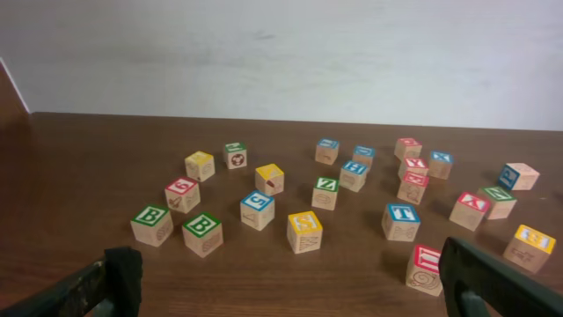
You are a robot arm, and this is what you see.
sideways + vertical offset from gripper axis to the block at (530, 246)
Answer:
Right by 0.26 meters, then down by 0.14 meters
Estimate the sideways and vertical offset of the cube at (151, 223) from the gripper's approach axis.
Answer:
Left by 0.14 meters, then down by 0.12 meters
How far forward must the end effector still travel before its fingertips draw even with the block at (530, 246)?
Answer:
0.15 meters
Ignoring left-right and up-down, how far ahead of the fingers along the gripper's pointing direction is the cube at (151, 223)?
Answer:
0.17 meters
